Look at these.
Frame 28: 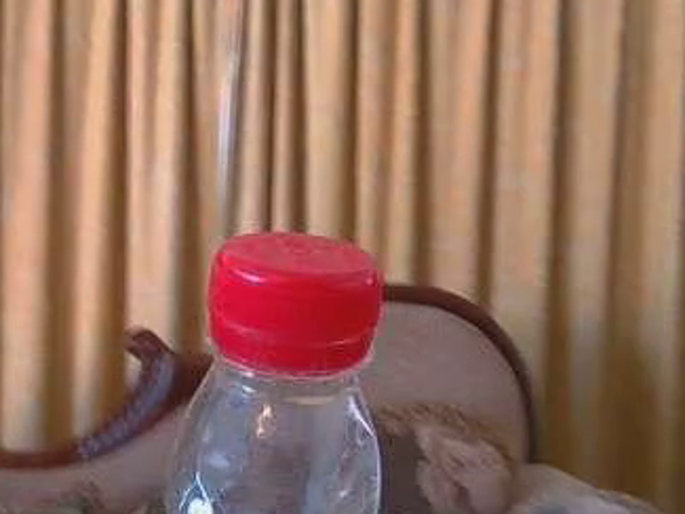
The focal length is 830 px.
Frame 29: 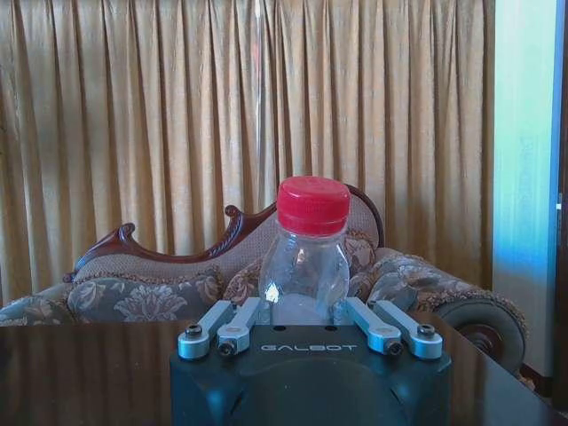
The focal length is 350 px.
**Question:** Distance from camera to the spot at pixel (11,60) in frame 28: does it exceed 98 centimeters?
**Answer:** Yep

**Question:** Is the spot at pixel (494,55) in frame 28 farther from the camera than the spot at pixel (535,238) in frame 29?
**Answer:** Yep

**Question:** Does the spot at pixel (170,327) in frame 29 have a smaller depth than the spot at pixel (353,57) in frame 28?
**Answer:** Yep

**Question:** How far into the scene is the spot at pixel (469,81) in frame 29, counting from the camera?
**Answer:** 241 centimeters

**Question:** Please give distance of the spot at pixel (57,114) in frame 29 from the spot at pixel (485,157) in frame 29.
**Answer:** 293 centimeters

